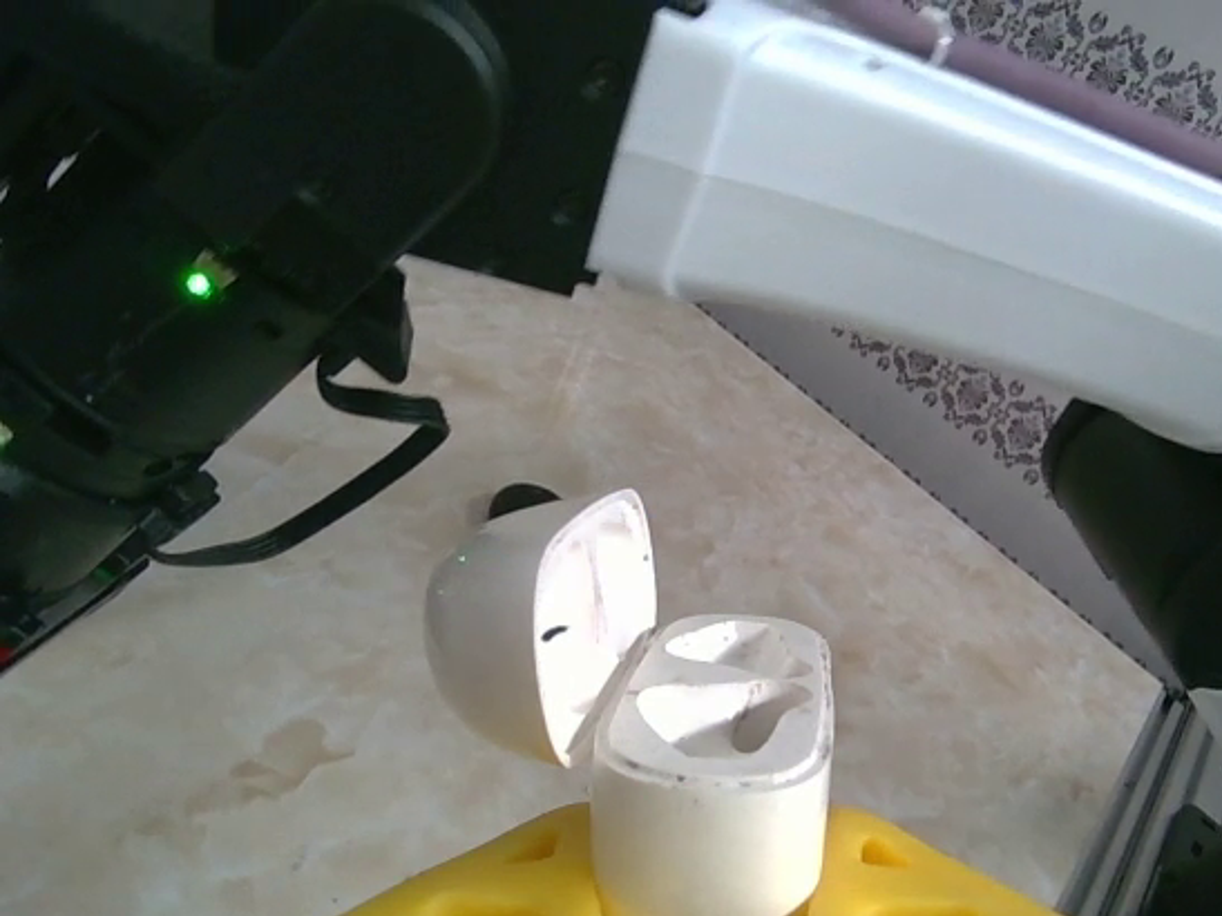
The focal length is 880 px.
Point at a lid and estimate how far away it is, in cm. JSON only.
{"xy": [543, 602], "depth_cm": 7.5}
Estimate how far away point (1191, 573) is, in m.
0.24
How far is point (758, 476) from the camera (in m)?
0.68
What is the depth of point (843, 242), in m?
0.18
